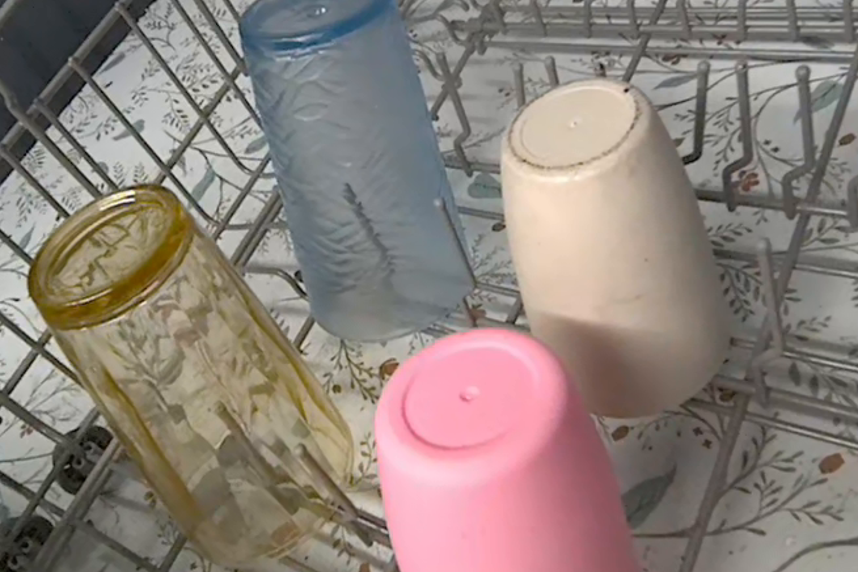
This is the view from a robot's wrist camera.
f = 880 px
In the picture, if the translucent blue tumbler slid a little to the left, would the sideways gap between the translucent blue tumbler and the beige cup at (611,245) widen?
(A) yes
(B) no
A
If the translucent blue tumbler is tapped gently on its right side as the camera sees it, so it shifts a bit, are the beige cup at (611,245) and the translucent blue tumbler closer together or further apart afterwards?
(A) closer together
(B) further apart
B
